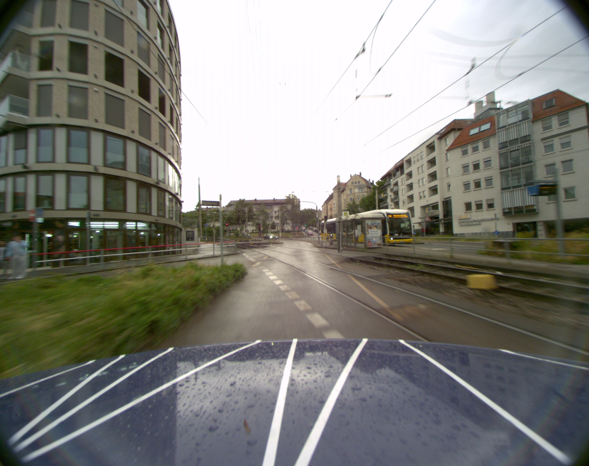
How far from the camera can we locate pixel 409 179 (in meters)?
49.0

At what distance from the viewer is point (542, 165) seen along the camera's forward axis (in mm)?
25648

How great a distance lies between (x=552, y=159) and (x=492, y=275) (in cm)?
3185

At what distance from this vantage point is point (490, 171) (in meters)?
29.6

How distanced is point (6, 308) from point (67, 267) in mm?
11084

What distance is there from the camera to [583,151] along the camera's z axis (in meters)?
23.2

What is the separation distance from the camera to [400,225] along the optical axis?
1905cm

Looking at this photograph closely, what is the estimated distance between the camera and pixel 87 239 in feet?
41.7

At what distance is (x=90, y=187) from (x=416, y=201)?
5212 cm

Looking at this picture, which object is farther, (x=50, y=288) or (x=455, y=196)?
(x=455, y=196)

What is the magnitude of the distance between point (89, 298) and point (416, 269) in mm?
10996

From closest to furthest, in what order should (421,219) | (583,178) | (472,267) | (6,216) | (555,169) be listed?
(472,267) < (6,216) < (583,178) < (555,169) < (421,219)

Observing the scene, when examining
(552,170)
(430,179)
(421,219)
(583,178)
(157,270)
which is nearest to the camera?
(157,270)

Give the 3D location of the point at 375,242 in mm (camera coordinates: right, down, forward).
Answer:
(5861, 519, 15190)

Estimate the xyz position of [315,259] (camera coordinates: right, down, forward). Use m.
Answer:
(1.21, 1.46, 12.45)

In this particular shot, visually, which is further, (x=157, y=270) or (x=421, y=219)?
(x=421, y=219)

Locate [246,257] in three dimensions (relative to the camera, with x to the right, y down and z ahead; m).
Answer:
(-3.56, 1.61, 14.98)

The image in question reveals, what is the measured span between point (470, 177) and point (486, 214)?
6.15m

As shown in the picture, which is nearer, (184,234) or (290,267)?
(290,267)

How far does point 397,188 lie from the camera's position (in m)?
54.0

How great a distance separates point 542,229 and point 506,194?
5670mm

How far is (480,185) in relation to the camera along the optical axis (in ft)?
115

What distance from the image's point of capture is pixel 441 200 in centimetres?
3854
